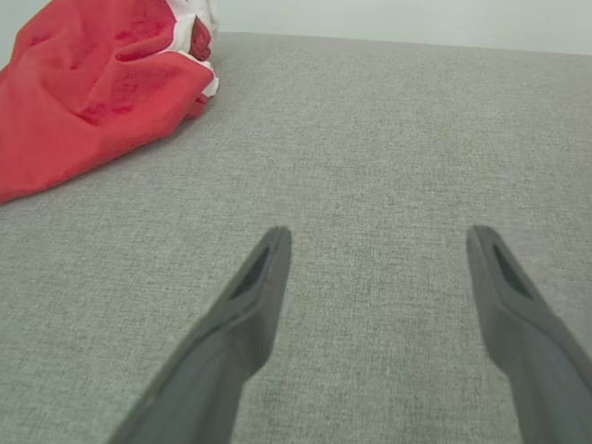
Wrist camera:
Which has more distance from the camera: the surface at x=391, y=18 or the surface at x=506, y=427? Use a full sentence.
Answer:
When the surface at x=506, y=427 and the surface at x=391, y=18 are compared by camera distance, the farther is the surface at x=391, y=18.
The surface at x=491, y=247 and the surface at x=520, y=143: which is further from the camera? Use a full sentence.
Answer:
Of the surface at x=491, y=247 and the surface at x=520, y=143, the one with the larger depth is the surface at x=520, y=143.
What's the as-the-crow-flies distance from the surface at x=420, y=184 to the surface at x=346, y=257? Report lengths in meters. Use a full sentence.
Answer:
Measured in 3D, the distance from the surface at x=420, y=184 to the surface at x=346, y=257 is 0.063m.
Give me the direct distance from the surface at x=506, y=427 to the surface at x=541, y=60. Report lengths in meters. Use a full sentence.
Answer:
The surface at x=506, y=427 and the surface at x=541, y=60 sit about 0.328m from each other.
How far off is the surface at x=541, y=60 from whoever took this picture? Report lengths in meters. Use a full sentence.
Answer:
The estimated depth of the surface at x=541, y=60 from the camera is 0.350m.
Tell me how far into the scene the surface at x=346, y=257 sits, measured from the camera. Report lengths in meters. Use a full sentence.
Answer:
Along the camera's viewing axis, the surface at x=346, y=257 is 0.202m out.
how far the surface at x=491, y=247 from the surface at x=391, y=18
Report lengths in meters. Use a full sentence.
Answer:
The surface at x=491, y=247 and the surface at x=391, y=18 are 0.570m apart.
